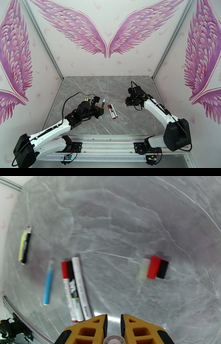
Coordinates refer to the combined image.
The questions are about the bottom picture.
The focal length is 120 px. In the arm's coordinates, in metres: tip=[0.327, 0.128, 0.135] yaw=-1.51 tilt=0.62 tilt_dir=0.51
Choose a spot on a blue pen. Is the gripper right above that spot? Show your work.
Blue pen: pixel (48, 284)
Going straight down, the gripper lands at: (134, 291)
Gap right in the picture ≈ -0.218 m
Gap up in the picture ≈ 0.001 m
Picture right, in the arm's axes = (cos(yaw), sin(yaw)) = (cos(-1.51), sin(-1.51)) = (0.061, -0.998)
Picture up, in the arm's axes = (-sin(yaw), cos(yaw)) = (0.998, 0.061)
Move = gap right × picture right + gap up × picture up = -0.218 × (0.061, -0.998) + 0.001 × (0.998, 0.061) = (-0.012, 0.218) m
Goal = tip + move = (0.327, 0.128) + (-0.012, 0.218) = (0.315, 0.346) m
Distance to move = √((-0.012)² + 0.218²) = 0.218 m
Lined up (within 0.02 m)? 0.218 ≥ 0.02, so no
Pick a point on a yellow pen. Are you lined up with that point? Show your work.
Yellow pen: pixel (22, 243)
Going straight down, the gripper lands at: (134, 291)
Gap right in the picture ≈ -0.386 m
Gap up in the picture ≈ 0.130 m
Picture right, in the arm's axes = (cos(yaw), sin(yaw)) = (cos(-1.51), sin(-1.51)) = (0.061, -0.998)
Picture up, in the arm's axes = (-sin(yaw), cos(yaw)) = (0.998, 0.061)
Move = gap right × picture right + gap up × picture up = -0.386 × (0.061, -0.998) + 0.130 × (0.998, 0.061) = (0.106, 0.393) m
Goal = tip + move = (0.327, 0.128) + (0.106, 0.393) = (0.433, 0.521) m
Distance to move = √(0.106² + 0.393²) = 0.407 m
Lined up (within 0.02 m)? 0.407 ≥ 0.02, so no
